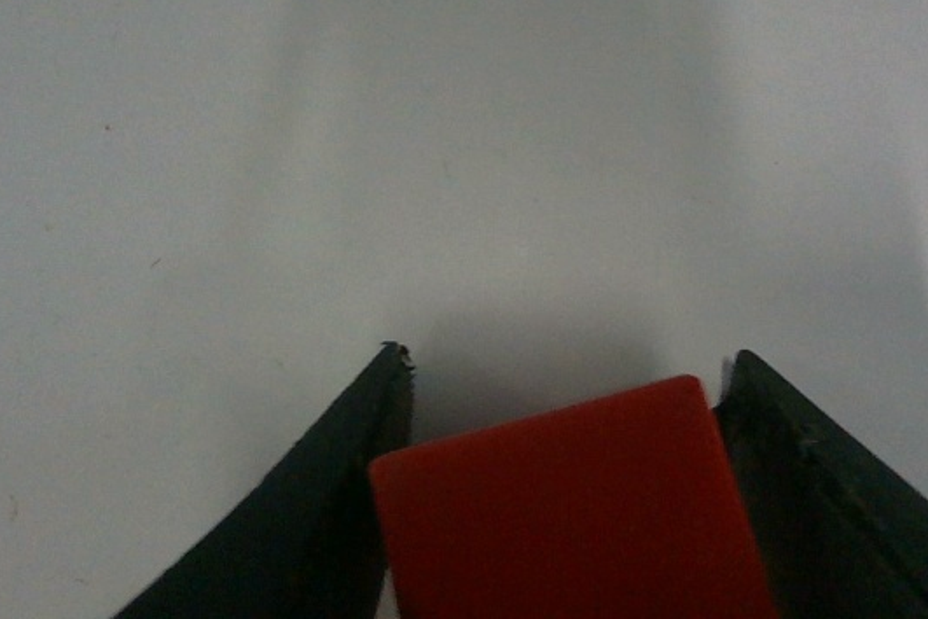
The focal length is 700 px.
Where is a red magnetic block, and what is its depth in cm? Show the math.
Position in the image: (598, 506)
Endpoints: (396, 583), (736, 494)
Size in pixels = √((736 − 396)² + (583 − 494)²) = 351 px
Physical size ≈ 3.5 cm
Depth = focal length × physical size / size in pixels = 700 × 3.5 / 351 = 7.0 cm
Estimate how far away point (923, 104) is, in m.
0.118
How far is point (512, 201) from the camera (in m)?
0.111
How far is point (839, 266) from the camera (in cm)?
10.9
